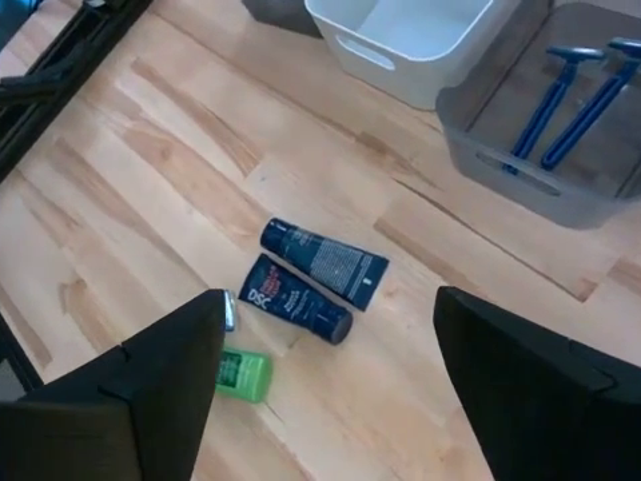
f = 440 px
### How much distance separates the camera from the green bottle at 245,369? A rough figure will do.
0.34 m

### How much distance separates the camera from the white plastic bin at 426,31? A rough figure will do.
0.40 m

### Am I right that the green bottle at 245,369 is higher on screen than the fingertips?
no

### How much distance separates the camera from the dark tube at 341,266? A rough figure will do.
0.35 m

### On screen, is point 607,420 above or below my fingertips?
below

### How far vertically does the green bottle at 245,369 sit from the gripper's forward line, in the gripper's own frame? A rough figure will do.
0.16 m down

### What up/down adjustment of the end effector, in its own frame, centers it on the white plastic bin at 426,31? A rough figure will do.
0.09 m up

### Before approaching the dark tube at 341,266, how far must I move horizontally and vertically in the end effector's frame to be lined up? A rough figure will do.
0.02 m right, then 0.09 m down

